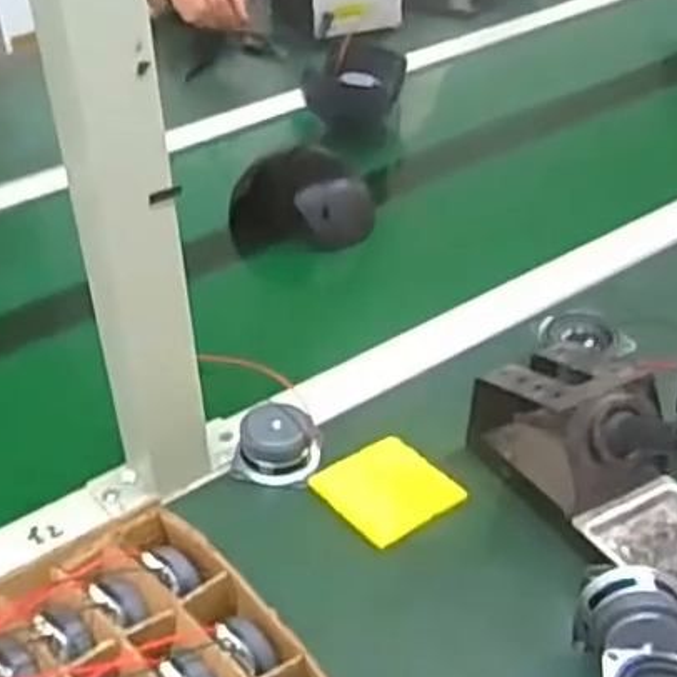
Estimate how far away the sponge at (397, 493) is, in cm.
54.9
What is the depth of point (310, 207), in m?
0.774
